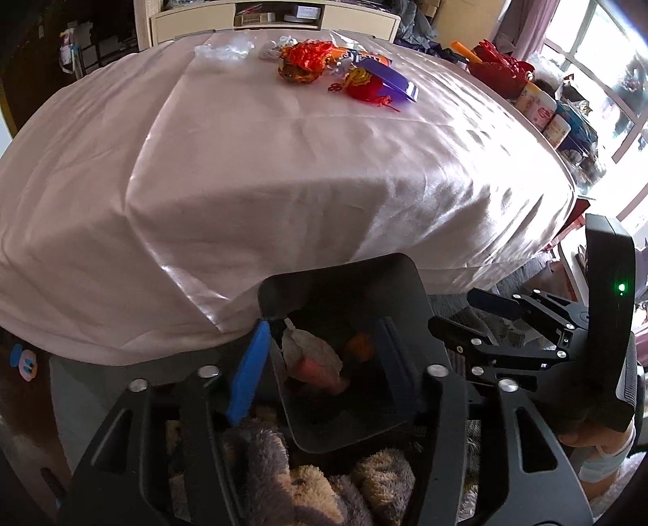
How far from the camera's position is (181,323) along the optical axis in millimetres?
234

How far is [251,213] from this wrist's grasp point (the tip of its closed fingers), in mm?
76

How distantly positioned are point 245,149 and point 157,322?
0.199 metres

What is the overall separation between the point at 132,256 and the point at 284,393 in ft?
0.609

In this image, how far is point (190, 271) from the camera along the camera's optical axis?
6.74 inches

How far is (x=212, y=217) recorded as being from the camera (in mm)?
132

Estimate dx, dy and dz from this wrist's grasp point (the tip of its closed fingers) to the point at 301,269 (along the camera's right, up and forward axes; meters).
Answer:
(-0.023, 0.026, 0.126)

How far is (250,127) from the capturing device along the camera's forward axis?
5.78 inches

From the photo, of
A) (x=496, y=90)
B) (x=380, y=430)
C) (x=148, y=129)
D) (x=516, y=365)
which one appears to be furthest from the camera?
(x=496, y=90)

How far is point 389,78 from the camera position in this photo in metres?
0.174

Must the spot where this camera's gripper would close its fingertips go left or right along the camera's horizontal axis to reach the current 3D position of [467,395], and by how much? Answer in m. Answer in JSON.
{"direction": "right", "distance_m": 0.044}

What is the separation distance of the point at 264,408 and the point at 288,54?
0.482 m

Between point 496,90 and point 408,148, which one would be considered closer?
point 408,148

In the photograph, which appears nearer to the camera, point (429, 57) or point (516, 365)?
point (516, 365)

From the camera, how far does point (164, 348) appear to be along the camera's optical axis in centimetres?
26.9

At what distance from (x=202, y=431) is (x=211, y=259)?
5.48 inches

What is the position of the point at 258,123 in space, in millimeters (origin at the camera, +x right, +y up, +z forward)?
(-45, 95, 151)

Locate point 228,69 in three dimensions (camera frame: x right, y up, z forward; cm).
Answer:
(-10.6, 21.1, 20.0)

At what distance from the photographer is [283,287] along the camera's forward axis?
25.7 centimetres

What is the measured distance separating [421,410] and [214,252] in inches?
6.11

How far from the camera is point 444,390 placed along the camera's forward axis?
0.207 ft

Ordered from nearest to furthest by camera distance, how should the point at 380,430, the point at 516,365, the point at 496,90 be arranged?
the point at 516,365 < the point at 380,430 < the point at 496,90

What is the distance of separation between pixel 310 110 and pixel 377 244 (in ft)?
0.458

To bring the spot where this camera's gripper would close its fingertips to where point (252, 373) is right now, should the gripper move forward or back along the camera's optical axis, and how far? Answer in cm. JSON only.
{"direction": "back", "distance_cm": 4.6}

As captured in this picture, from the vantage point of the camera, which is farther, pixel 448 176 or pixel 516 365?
pixel 448 176

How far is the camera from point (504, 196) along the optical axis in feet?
0.640

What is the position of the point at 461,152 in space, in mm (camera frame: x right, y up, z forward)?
(121, 96, 182)
